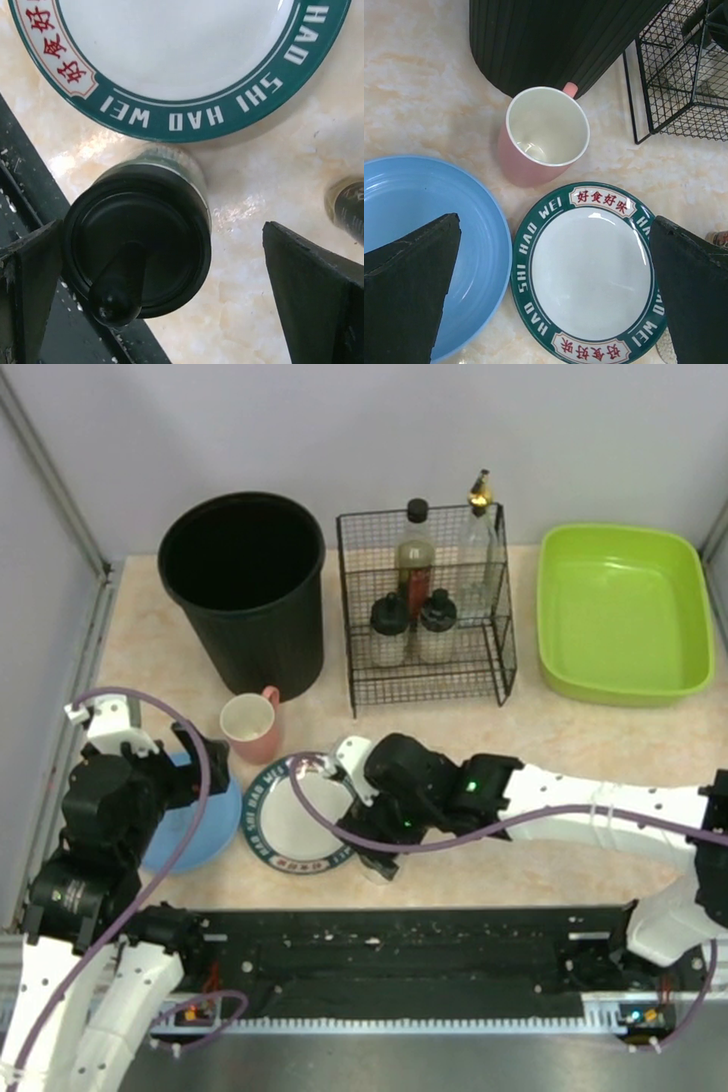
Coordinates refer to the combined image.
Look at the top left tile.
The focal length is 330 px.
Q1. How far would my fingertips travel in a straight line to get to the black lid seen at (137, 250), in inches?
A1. 1.2 in

